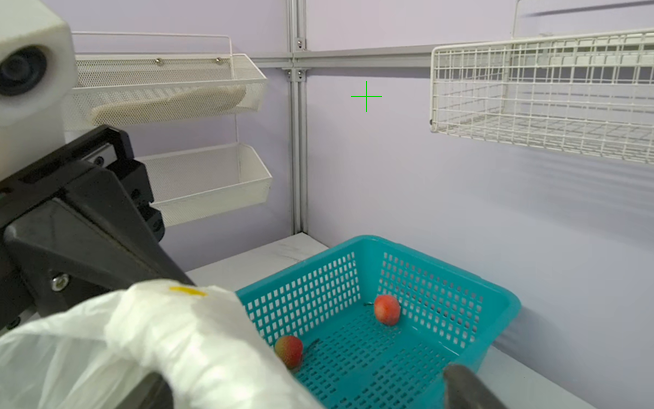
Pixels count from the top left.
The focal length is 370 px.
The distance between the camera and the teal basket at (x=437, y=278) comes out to 560 mm.
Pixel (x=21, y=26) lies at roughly 94 mm from the camera.
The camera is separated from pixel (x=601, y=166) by 436 mm.
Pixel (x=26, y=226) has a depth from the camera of 130 mm.
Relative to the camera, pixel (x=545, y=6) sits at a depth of 430 mm.
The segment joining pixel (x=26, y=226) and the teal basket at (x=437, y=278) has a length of 517 mm.
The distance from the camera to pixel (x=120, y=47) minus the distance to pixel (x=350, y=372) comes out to 91 mm.
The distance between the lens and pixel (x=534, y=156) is 489 mm.
